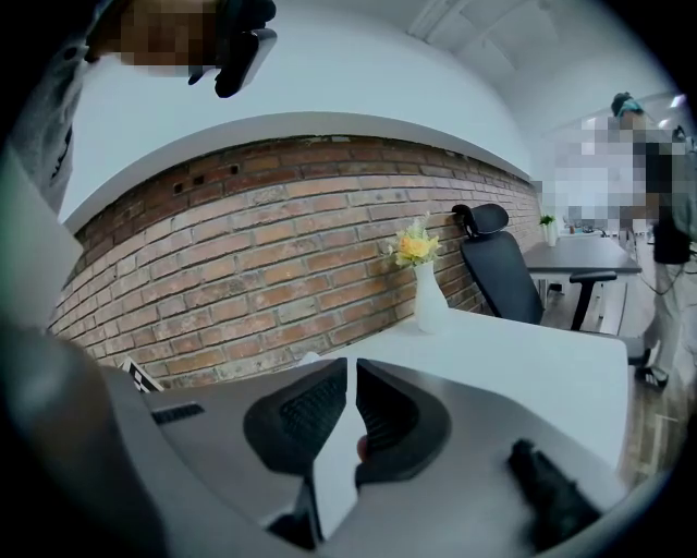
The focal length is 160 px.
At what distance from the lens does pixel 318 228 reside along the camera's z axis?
0.480m

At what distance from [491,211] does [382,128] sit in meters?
0.609

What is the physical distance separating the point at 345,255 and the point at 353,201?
0.187 metres

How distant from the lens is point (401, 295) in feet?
1.891

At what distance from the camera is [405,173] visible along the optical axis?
1.918 feet

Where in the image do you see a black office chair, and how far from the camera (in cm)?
(496, 262), 53.7 cm

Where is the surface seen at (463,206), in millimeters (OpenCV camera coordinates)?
(443, -285, 543)

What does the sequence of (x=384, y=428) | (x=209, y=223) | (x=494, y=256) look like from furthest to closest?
1. (x=494, y=256)
2. (x=209, y=223)
3. (x=384, y=428)

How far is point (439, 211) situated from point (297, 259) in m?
0.620

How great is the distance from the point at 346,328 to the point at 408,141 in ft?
2.717

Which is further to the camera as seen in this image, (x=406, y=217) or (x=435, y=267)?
(x=435, y=267)

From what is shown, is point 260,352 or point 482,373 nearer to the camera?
point 482,373

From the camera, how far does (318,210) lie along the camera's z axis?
47.9 cm

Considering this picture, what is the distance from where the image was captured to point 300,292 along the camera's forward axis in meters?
0.465

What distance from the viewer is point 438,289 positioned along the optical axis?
43.1 centimetres

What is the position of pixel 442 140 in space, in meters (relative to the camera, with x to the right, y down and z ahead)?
(0.403, -0.609, 0.538)

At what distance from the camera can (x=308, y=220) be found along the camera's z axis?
471mm

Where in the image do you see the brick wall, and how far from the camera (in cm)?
(272, 252), 43.9 cm

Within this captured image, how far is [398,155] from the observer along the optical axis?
0.573m
